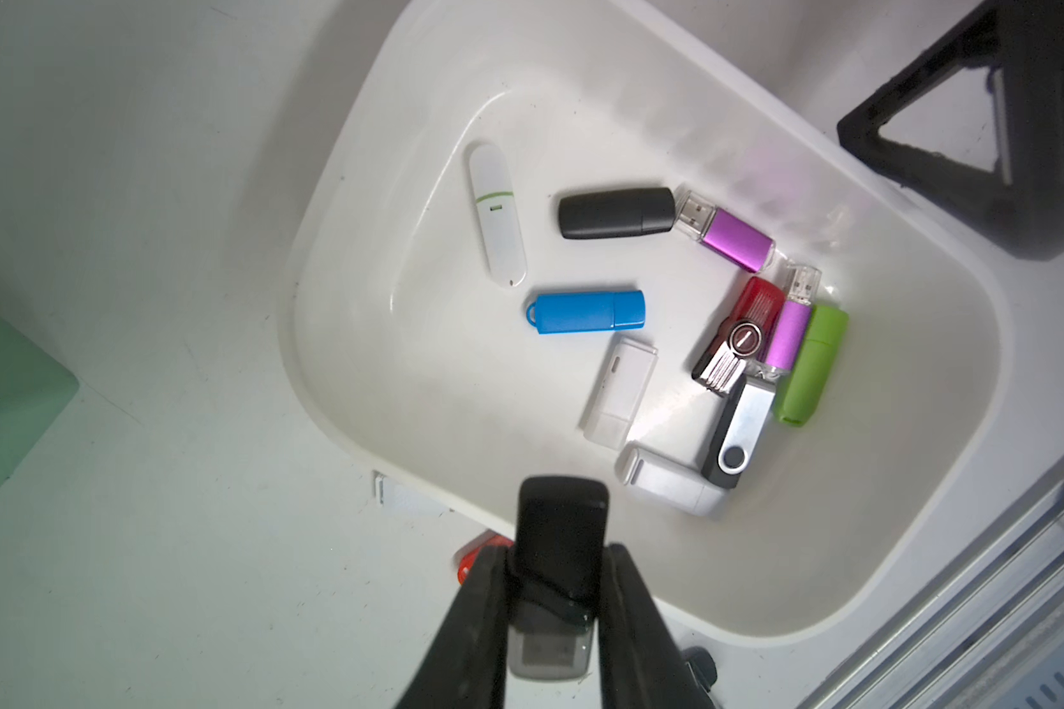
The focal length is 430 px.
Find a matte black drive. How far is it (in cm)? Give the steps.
Pixel: (614, 213)
Edges: (557, 218), (676, 208)
Apparent size = √((676 − 557)² + (218 − 208)²) = 119 px
Real size ≈ 5.4 cm
Depth = focal length × real size / apparent size = 430 × 5.4 / 119 = 19.5 cm
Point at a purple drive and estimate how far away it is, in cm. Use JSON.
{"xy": [737, 240], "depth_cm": 20.0}
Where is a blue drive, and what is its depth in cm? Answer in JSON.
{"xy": [587, 310], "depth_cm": 19.8}
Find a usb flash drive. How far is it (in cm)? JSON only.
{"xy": [558, 540], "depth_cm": 8.3}
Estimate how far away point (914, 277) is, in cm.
17.8
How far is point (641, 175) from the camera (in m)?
0.20
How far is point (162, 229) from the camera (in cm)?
19.0
